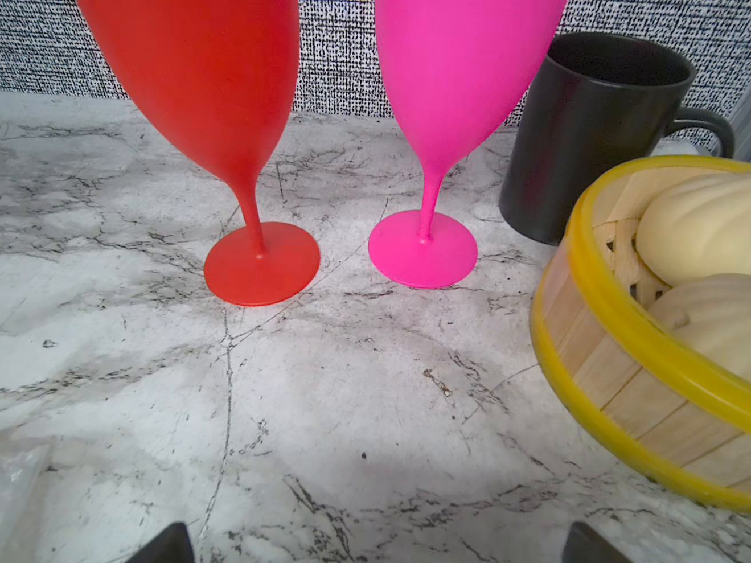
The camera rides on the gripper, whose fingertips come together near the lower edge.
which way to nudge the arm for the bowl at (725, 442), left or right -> Going by the photo, right.
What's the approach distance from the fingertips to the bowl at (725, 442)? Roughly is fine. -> 47 mm along the approach axis.
